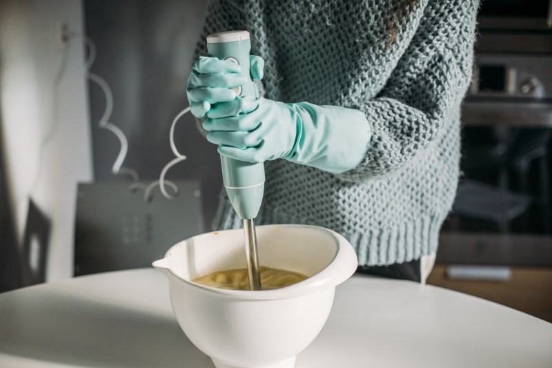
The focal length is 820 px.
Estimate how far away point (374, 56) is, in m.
1.104
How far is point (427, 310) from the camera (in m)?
1.077
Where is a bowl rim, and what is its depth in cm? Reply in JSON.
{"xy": [296, 288], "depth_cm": 84.9}
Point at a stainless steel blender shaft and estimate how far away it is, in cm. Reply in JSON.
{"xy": [252, 255], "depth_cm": 96.2}
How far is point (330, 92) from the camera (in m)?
1.156
